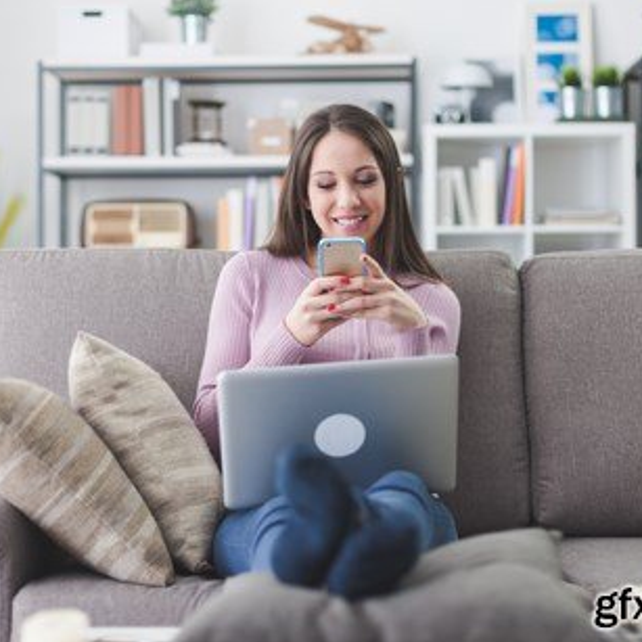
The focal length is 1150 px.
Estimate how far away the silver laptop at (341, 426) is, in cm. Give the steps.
Opposite edges: (218, 438), (459, 417)
Real size: about 31.4 cm
Size in the image = sqrt((459 - 218)^2 + (438 - 417)^2) = 242 px
Depth = focal length * real size / size in the image = 1150 * 31.4 / 242 = 149.2 cm
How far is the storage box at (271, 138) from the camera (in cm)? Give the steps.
Opposite edges: (248, 134), (293, 134)
Real size: about 16.6 cm
Size in the image = 293 - 248 = 45 px
Depth = focal length * real size / size in the image = 1150 * 16.6 / 45 = 424.2 cm
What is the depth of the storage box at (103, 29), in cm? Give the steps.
Opposite edges: (57, 34), (139, 31)
Real size: about 29.8 cm
Size in the image = sqrt((139 - 57)^2 + (34 - 31)^2) = 82 px
Depth = focal length * real size / size in the image = 1150 * 29.8 / 82 = 417.9 cm
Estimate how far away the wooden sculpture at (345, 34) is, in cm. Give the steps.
Opposite edges: (308, 23), (381, 26)
Real size: about 26.5 cm
Size in the image = sqrt((381 - 308)^2 + (26 - 23)^2) = 73 px
Depth = focal length * real size / size in the image = 1150 * 26.5 / 73 = 417.5 cm
